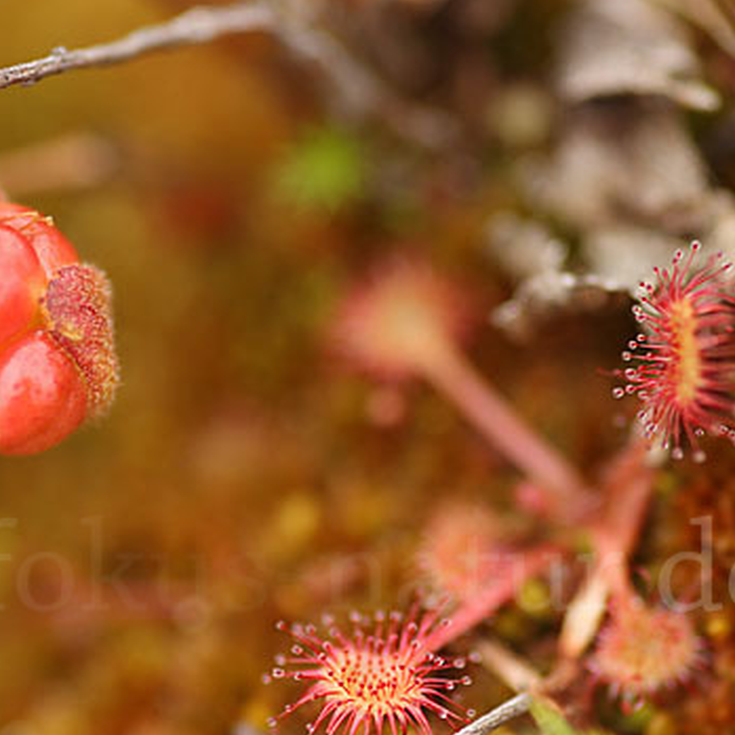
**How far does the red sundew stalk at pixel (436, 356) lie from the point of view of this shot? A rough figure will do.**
9 cm.

